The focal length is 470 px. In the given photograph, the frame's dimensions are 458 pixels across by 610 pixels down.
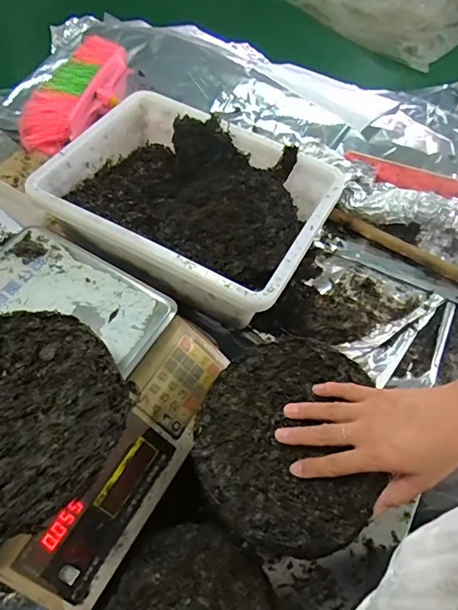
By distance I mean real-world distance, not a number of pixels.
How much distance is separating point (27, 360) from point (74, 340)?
0.149ft

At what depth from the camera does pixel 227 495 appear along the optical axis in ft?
1.494

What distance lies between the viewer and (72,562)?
475 mm

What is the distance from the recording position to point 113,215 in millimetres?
677

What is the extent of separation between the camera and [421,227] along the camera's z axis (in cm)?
77.6

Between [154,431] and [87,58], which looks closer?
[154,431]

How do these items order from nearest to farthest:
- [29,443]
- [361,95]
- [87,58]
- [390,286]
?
[29,443] → [390,286] → [87,58] → [361,95]

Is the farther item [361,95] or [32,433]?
[361,95]

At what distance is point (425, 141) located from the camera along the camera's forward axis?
0.891m

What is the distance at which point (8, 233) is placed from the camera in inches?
28.62

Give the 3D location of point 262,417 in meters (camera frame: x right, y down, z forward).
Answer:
(0.035, 0.118, 0.486)

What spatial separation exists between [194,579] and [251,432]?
0.576ft

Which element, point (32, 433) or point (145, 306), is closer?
point (32, 433)

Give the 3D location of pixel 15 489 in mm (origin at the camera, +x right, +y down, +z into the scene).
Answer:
(-176, 152, 385)

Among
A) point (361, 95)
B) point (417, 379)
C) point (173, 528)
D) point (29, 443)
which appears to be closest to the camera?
point (29, 443)

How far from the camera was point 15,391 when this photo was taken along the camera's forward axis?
427 millimetres

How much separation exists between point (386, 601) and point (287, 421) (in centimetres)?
21.2

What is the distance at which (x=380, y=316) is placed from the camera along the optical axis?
2.217 feet

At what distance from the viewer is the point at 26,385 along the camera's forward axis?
431mm

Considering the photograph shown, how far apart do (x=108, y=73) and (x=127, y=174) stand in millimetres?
293

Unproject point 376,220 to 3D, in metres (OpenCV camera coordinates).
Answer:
(0.242, -0.139, 0.766)

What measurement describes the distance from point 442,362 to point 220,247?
0.359 metres

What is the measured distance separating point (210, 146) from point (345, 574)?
668 mm
